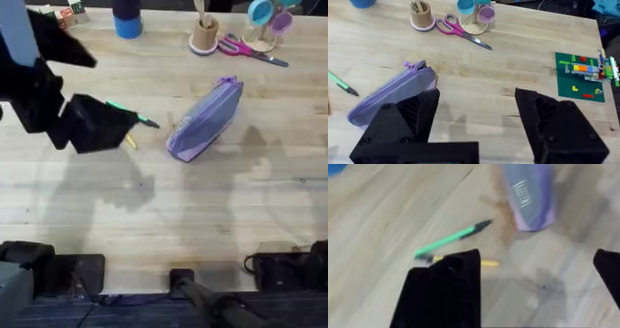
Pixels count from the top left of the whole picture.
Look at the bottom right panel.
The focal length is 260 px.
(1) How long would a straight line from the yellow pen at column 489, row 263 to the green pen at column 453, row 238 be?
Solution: 0.077 metres
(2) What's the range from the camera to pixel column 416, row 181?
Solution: 0.486 metres
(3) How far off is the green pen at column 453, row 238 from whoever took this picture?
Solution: 0.454 metres
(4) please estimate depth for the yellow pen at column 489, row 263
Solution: 0.446 metres
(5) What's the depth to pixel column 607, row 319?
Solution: 0.429 metres
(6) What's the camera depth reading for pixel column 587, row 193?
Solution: 0.477 metres
